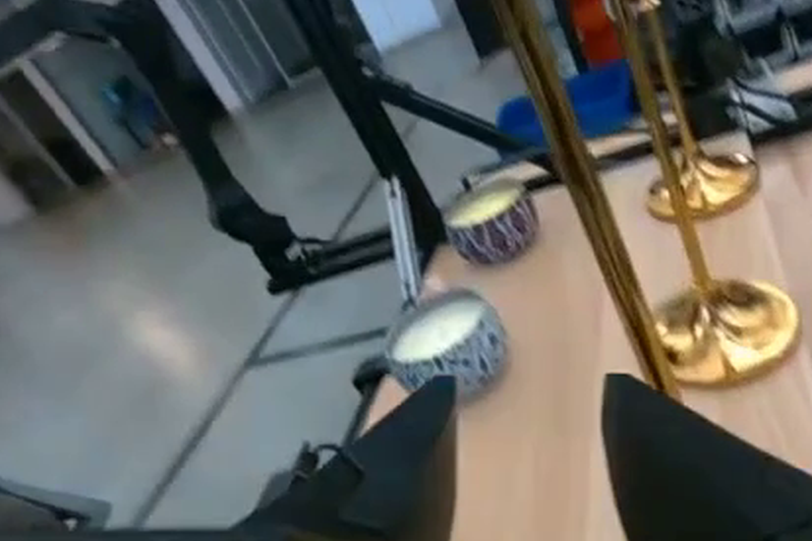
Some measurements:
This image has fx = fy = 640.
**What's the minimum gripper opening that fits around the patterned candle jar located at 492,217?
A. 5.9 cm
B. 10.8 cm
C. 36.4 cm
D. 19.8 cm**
A

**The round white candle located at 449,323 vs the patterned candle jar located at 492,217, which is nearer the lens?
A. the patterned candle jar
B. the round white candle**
B

